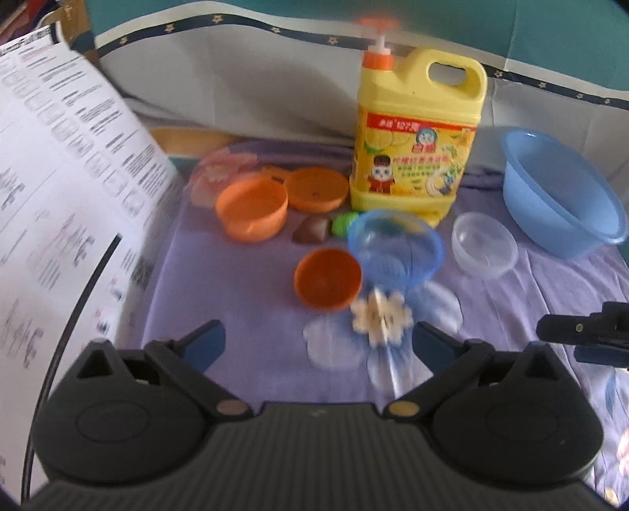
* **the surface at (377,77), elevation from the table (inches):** 7.2
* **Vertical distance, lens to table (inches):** 10.3
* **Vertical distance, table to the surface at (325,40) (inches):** 7.8
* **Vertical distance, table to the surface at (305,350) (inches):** 0.0
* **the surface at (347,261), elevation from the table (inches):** 1.4
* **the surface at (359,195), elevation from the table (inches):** 1.2
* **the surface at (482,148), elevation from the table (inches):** 2.3
